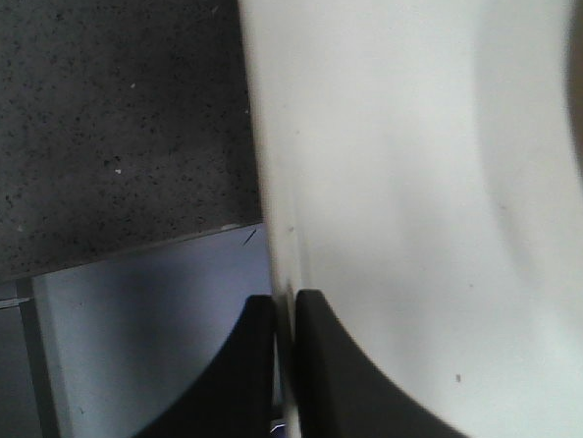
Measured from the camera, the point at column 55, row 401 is 0.929 metres away.
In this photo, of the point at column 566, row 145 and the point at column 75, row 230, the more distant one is the point at column 75, row 230.
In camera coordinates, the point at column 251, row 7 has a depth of 0.144 metres.
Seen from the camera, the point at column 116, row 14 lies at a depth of 0.241 metres.
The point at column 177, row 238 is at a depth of 0.242 metres.
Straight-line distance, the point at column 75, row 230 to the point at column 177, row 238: 0.048 metres.
